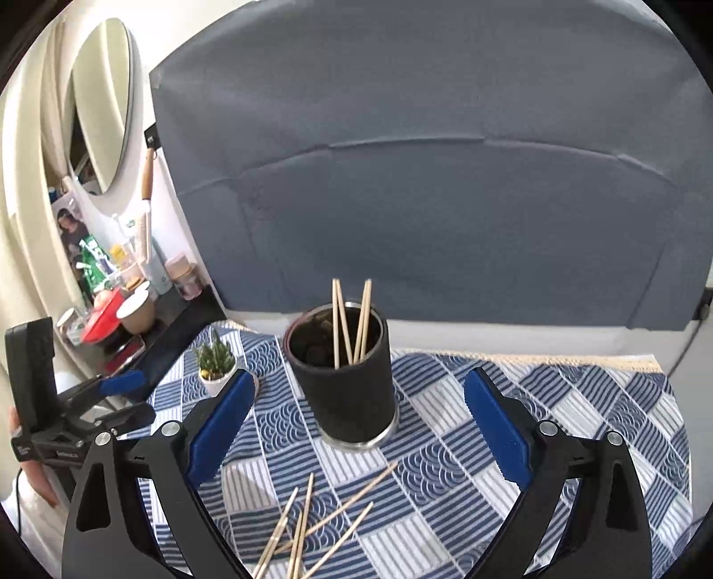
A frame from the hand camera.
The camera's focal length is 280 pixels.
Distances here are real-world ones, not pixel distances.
Distance of point (405, 144) relative to point (243, 79)? Tell me briefly. Answer: Straight line: 27.9 cm.
Looking at this photo, would you say point (363, 499) is nearer to the camera than point (424, 279)? (Y/N) Answer: Y
Seen from the camera, which is farther off, point (405, 144) or point (164, 132)? Tell me briefly. Answer: point (164, 132)
Can you tell how far point (301, 324) is from the camera? Tell me briefly. Answer: Somewhere near 29.7 cm.
Using depth, how far is point (164, 132) from point (301, 324)? Tell me briefly. Answer: Just about 50.9 cm.
What's the distance from my viewpoint to point (243, 79)? Tell me briefly. Answer: Estimated at 30.0 cm.
From the camera, how far is point (443, 120)? Tell me briefly. Answer: Looks like 28.1 cm.
